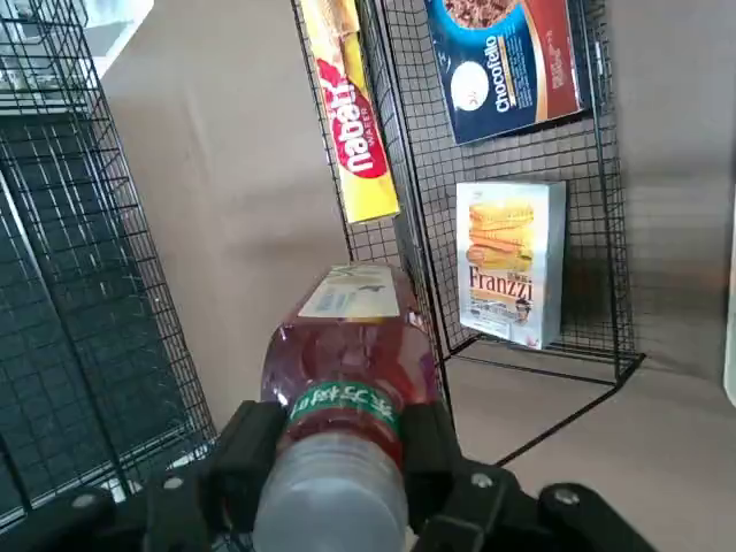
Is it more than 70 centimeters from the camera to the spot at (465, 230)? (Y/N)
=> N.
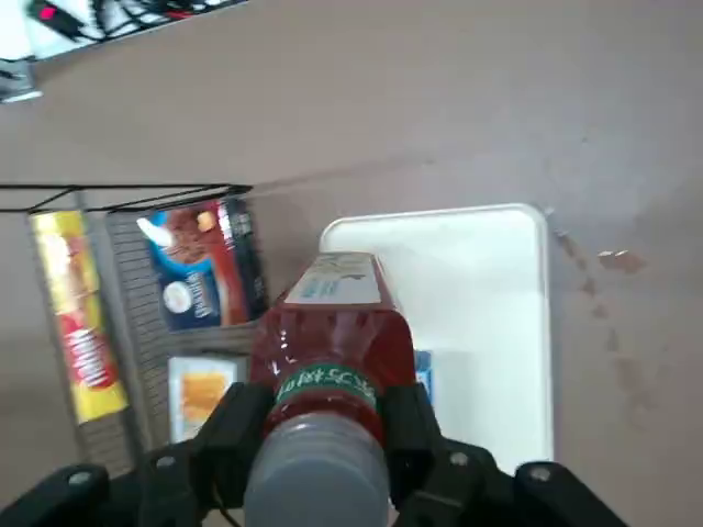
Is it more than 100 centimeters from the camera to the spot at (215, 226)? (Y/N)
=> N.
